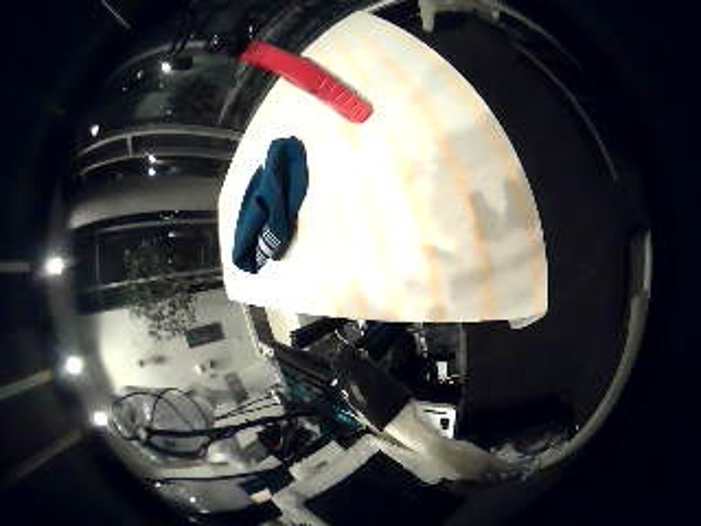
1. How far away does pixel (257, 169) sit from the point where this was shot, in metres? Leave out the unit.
0.456
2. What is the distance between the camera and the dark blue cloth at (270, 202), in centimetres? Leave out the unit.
32.6
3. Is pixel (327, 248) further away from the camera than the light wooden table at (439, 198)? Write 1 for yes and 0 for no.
1
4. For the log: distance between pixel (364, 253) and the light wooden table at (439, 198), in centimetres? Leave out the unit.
13.7
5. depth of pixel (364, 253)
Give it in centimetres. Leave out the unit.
26.6
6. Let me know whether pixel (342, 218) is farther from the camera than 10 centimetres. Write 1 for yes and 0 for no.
1
